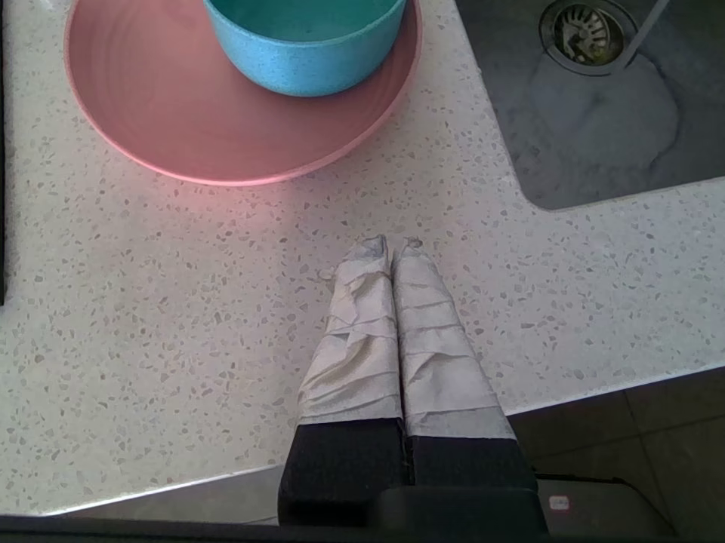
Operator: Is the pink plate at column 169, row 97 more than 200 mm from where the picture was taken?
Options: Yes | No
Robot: Yes
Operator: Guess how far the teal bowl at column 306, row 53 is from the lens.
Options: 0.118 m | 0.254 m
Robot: 0.254 m
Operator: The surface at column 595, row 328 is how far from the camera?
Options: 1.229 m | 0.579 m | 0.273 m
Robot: 0.273 m
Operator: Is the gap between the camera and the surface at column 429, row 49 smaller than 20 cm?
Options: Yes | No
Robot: No
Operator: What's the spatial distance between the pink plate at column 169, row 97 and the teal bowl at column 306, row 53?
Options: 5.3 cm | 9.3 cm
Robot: 9.3 cm
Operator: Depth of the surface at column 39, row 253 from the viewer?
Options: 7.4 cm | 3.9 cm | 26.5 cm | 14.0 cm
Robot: 26.5 cm
